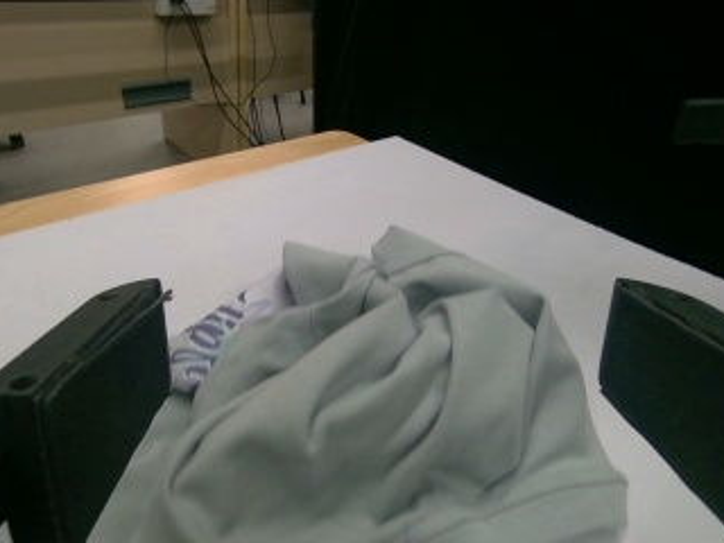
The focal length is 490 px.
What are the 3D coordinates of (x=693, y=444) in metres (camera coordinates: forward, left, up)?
(0.073, -0.047, -0.025)

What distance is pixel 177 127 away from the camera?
6.212ft

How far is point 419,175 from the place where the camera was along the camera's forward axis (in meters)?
0.56

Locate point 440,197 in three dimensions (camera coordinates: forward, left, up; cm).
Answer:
(51.2, -8.0, 7.6)

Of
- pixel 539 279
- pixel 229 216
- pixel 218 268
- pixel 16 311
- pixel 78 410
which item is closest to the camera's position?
pixel 78 410

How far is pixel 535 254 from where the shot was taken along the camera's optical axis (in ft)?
1.43

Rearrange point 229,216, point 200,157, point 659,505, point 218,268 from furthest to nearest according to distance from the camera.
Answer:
1. point 200,157
2. point 229,216
3. point 218,268
4. point 659,505

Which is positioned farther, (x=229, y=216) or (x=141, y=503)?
(x=229, y=216)

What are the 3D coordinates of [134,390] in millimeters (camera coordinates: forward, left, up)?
(71, 34, -18)

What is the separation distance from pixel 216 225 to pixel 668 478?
0.35m

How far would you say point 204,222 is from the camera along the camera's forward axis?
0.41m

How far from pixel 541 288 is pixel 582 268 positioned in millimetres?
60

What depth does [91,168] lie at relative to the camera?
70.86 inches

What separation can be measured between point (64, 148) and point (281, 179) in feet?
6.14

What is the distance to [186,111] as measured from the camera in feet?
5.87

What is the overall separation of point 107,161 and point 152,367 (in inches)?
82.00

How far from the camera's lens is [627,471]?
254mm

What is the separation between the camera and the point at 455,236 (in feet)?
1.46

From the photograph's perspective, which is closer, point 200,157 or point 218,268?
point 218,268

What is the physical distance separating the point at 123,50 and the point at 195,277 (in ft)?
4.20

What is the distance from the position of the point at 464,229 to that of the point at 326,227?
12.8 centimetres

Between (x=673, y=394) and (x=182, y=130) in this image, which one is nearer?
(x=673, y=394)

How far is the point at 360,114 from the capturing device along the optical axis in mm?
1190
